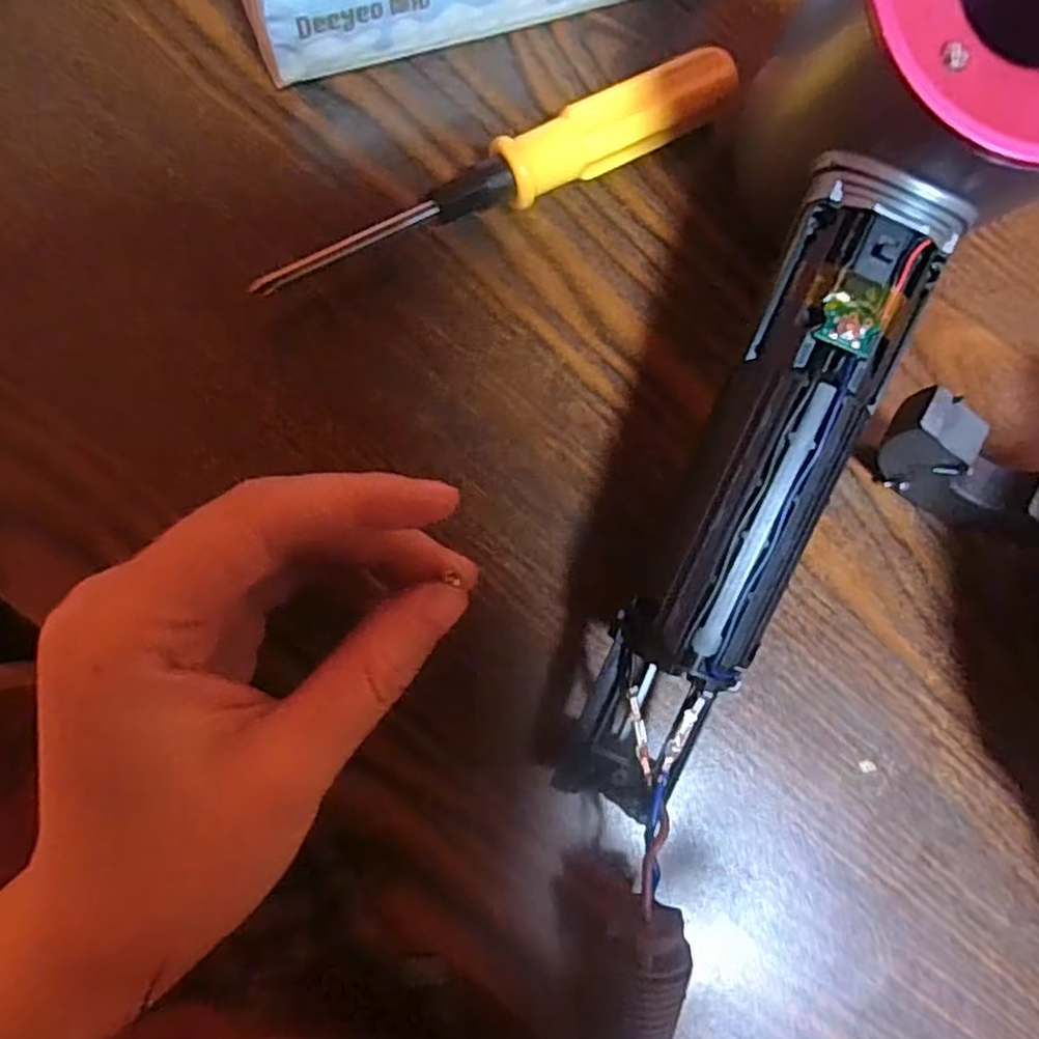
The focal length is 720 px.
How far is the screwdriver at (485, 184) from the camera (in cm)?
21.3
